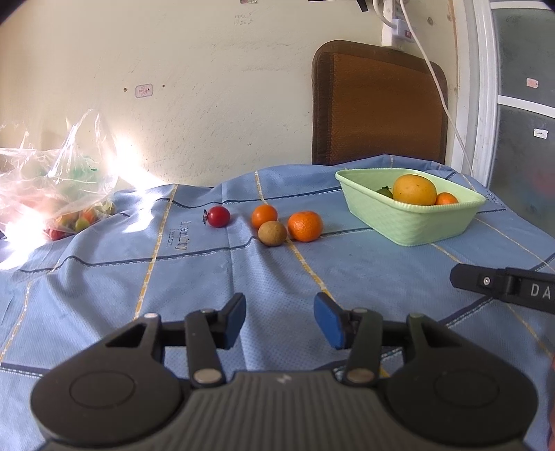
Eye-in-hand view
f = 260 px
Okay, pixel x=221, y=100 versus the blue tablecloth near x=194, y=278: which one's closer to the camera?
blue tablecloth near x=194, y=278

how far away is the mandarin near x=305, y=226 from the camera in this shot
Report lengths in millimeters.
265

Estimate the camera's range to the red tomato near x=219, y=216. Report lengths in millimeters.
308

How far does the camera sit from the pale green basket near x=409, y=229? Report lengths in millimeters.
247

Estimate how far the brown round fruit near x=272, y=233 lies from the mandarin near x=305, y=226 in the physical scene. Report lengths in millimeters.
35

